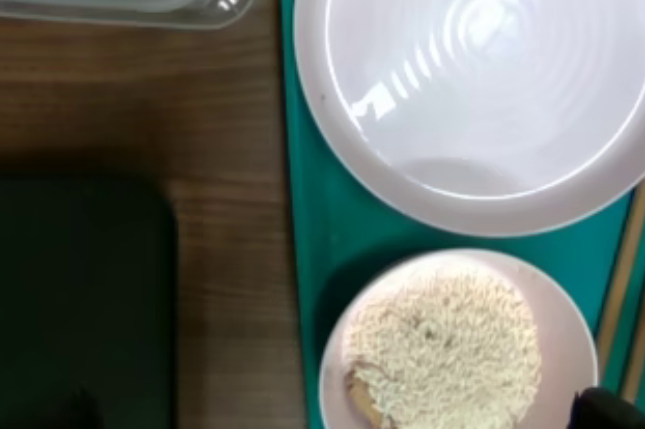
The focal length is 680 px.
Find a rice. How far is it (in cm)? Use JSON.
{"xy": [444, 332], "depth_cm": 31.2}
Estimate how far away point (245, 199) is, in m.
0.317
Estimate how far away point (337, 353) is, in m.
0.310
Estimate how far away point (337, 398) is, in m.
0.308
